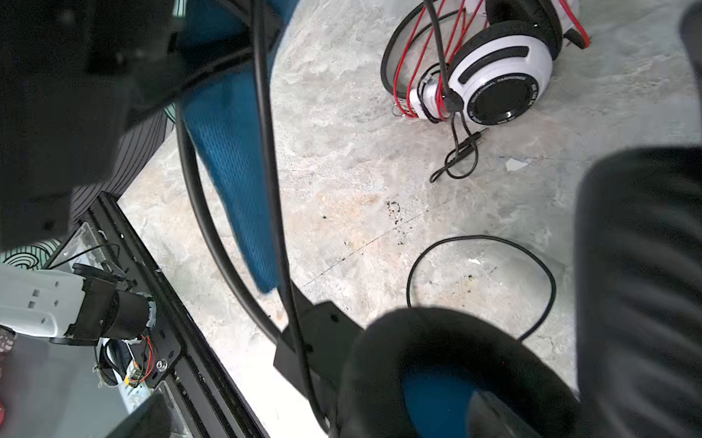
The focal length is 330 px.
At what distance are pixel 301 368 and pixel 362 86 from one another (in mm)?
439

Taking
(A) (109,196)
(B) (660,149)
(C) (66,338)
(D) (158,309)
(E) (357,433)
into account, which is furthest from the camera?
(A) (109,196)

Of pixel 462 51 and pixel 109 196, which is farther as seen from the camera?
pixel 109 196

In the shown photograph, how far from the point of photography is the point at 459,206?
396mm

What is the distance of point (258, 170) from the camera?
137mm

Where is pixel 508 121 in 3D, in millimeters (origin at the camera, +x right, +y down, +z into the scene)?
(171, -101, 391)

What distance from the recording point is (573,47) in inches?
16.51

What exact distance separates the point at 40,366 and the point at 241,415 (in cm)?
42.4

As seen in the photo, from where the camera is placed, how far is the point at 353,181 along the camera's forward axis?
45.3 cm

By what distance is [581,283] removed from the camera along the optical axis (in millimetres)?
77

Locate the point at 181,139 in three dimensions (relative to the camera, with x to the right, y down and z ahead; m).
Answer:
(-0.069, -0.030, 0.130)

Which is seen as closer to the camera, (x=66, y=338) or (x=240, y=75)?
(x=240, y=75)

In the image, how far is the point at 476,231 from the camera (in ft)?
1.246

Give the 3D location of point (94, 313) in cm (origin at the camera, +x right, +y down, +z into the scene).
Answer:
(-29.9, 10.3, 35.9)

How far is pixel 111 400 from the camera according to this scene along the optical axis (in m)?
0.454

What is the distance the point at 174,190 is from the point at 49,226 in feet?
1.857

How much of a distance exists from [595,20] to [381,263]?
0.364m

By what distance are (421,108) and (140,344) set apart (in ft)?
1.632

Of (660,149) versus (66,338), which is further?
(66,338)

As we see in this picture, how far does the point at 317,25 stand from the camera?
0.592 metres

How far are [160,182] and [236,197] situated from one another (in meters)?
0.551

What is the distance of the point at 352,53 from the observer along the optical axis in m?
0.539

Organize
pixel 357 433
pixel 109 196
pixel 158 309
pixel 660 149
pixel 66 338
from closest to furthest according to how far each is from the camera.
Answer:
pixel 660 149 < pixel 357 433 < pixel 66 338 < pixel 158 309 < pixel 109 196
